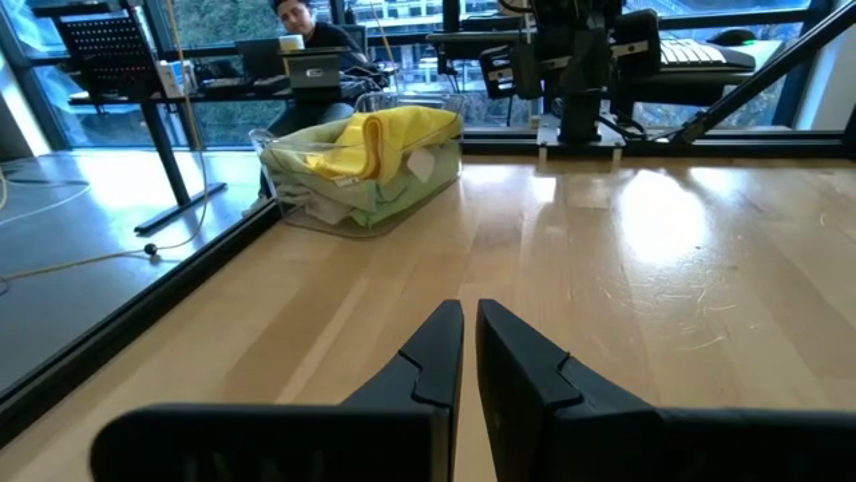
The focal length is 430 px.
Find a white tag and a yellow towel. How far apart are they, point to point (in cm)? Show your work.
White tag: at (420, 162), depth ≈ 51.7 cm
Yellow towel: at (384, 133), depth ≈ 45.6 cm
Gap across the image ≈ 4.1 cm
Depth gap = 51.7 − 45.6 = 6.1 cm
Total distance = √(gap across the image² + depth gap²) = √(4.1² + 6.1²) = 7.3 cm
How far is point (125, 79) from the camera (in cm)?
199.0
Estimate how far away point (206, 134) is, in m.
3.81
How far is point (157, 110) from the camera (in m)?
2.45
